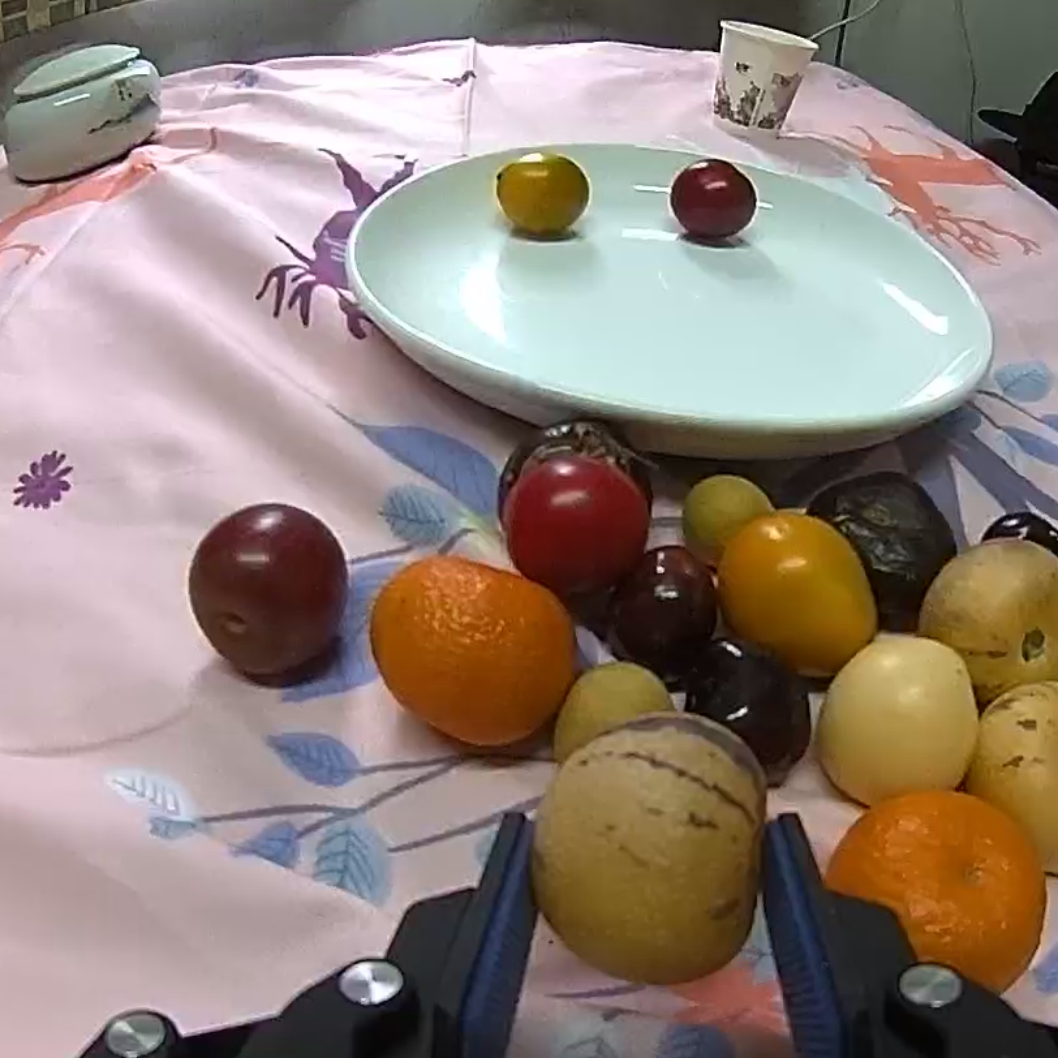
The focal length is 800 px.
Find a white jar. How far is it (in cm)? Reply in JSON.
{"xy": [86, 104], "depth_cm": 37.6}
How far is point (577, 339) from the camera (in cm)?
28.2
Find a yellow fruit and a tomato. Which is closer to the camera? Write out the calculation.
Yellow fruit: at (650, 822), depth ≈ 10.2 cm
Tomato: at (571, 516), depth ≈ 17.5 cm
Depths: 10.2 < 17.5
Closer to the camera: yellow fruit
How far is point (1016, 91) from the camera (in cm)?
113.1
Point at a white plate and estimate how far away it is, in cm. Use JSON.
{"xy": [825, 334], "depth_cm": 31.0}
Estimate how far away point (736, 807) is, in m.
0.108
